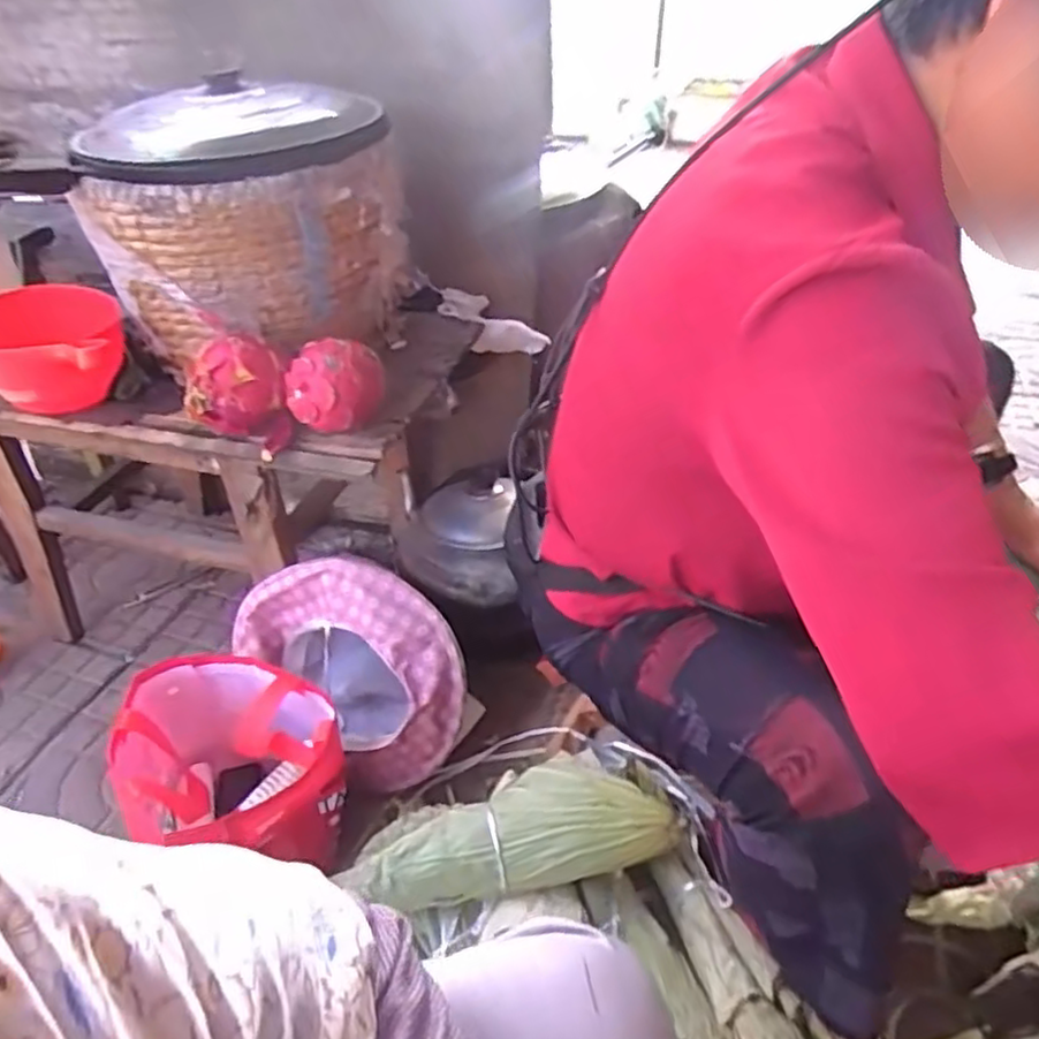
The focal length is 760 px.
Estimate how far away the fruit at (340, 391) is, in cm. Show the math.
Edges: (283, 384), (385, 384)
Real span ≈ 10.4 cm
Span in pixels = 385 − 283 = 102 px
Depth = focal length × real span ÷ span in pixels = 760 × 10.4 ÷ 102 = 77.5 cm
